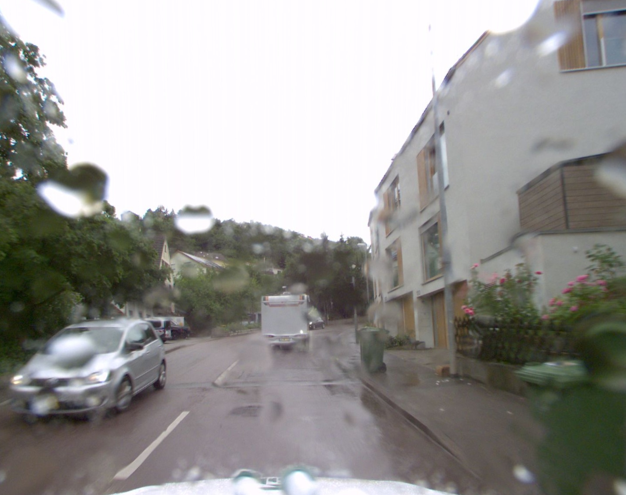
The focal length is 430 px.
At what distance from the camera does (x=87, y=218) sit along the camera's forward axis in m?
13.0

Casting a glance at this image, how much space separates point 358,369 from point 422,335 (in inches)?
330

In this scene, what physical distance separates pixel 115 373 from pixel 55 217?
7.32 metres

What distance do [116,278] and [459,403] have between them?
13147 millimetres

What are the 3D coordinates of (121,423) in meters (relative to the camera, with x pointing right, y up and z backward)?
(-2.93, -2.62, -5.92)

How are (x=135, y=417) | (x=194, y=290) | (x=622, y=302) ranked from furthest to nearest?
(x=194, y=290) → (x=135, y=417) → (x=622, y=302)

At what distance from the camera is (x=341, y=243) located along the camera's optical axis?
2655 inches

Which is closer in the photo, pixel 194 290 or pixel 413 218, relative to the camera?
pixel 413 218

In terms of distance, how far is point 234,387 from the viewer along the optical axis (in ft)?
29.5

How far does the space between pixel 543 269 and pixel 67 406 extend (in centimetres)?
1020

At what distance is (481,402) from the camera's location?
647 centimetres

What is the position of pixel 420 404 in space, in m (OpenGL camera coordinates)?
(1.66, -2.42, -6.55)

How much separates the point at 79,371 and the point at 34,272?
6.16 m

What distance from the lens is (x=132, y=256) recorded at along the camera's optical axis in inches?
654

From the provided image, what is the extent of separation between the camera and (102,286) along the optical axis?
1284 cm

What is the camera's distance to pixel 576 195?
1159 cm

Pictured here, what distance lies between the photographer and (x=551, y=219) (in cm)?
1207

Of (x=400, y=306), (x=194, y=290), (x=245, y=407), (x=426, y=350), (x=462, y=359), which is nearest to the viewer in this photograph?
(x=245, y=407)

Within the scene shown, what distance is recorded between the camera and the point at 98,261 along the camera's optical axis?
1283 centimetres

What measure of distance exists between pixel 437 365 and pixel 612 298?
4528mm

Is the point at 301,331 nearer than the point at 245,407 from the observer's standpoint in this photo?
No

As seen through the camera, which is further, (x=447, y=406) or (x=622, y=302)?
(x=447, y=406)

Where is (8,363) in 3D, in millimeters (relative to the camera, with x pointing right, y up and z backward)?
(-8816, -3262, -11150)
